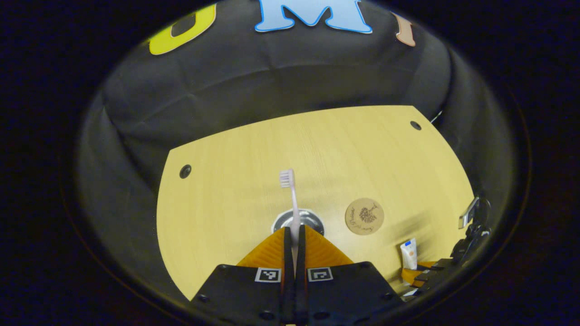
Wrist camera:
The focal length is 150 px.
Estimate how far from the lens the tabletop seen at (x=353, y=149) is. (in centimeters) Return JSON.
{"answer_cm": 41.1}
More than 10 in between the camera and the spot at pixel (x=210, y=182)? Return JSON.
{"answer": true}
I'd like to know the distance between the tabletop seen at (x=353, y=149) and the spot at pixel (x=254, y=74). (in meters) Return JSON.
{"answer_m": 0.436}
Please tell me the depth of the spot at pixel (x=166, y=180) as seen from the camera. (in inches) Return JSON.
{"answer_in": 16.7}
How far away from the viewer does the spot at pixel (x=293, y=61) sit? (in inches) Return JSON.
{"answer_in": 14.9}
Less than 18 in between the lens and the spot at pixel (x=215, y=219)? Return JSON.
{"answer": true}
